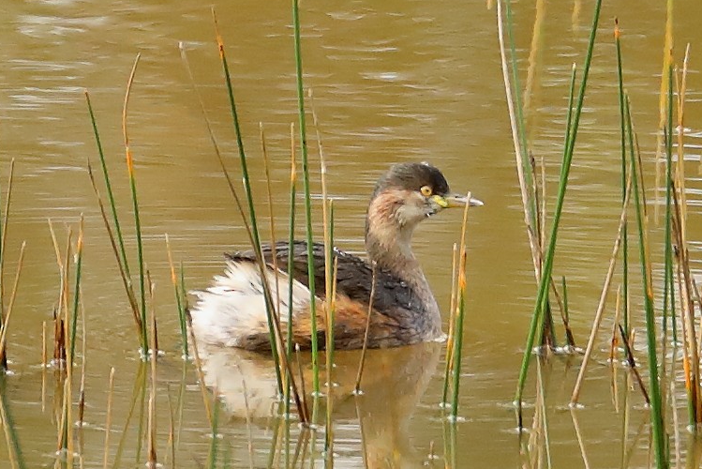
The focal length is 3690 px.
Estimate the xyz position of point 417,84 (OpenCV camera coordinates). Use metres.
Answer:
(0.37, -0.83, 20.62)

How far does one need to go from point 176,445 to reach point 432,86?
9573 millimetres

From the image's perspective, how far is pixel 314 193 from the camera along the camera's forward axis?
17283mm

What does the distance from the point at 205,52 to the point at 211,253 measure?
6385 mm

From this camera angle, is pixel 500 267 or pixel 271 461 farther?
pixel 500 267

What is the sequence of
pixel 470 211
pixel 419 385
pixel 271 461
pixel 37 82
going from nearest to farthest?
pixel 271 461 < pixel 419 385 < pixel 470 211 < pixel 37 82

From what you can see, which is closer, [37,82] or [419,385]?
[419,385]

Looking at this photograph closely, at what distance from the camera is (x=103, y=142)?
18437 mm

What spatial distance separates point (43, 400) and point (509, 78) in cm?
194

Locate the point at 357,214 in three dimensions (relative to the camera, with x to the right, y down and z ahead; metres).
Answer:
(0.03, -0.09, 16.81)

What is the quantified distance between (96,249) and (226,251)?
0.60 meters

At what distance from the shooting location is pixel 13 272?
1494cm

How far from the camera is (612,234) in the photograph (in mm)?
15934

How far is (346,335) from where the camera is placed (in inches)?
554

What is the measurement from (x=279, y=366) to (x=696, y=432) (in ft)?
4.34

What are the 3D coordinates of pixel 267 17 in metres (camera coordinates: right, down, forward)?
(-0.53, -1.38, 23.45)

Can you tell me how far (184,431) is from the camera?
37.3ft

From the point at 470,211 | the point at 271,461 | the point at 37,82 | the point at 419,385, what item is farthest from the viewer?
the point at 37,82

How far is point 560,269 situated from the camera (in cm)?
1523

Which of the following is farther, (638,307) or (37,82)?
(37,82)

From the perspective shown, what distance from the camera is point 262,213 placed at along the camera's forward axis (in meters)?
16.7

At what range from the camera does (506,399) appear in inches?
484

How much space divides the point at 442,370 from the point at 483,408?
4.99 ft
